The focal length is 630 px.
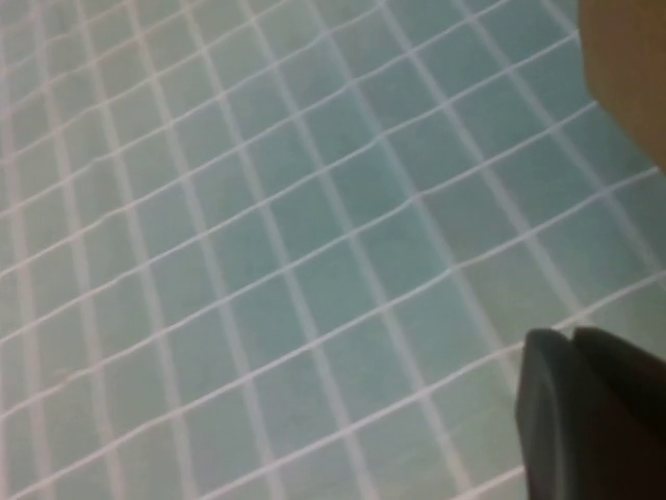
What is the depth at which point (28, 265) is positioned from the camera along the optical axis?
41.2 centimetres

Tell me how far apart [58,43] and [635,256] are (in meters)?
0.45

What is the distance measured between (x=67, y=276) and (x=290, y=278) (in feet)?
0.49

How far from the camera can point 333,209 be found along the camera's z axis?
36.3cm

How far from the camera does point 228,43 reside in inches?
17.73

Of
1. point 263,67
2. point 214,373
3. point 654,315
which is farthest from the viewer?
point 263,67

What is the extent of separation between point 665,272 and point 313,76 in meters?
0.24

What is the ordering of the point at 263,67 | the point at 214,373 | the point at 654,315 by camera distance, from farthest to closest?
the point at 263,67
the point at 214,373
the point at 654,315

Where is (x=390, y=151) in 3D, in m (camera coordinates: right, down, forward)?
(0.039, -0.062, 0.370)

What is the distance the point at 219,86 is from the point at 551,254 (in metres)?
0.25

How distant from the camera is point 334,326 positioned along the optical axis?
331 millimetres

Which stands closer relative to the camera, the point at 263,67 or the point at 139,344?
the point at 139,344

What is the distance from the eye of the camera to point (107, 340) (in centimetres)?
36.7

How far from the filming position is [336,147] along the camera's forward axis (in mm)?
383

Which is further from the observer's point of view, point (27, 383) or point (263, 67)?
point (263, 67)

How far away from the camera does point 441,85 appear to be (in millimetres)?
380

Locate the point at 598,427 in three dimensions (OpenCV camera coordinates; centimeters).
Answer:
(2.8, 1.7, 6.4)

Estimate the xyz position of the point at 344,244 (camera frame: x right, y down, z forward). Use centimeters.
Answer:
(1.1, -0.7, 35.1)

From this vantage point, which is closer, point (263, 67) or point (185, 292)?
point (185, 292)

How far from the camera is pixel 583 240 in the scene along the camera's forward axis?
1.033 feet

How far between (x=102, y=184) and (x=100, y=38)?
0.14 meters

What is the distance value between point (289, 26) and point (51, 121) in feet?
0.62

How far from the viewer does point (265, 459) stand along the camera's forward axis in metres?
0.31
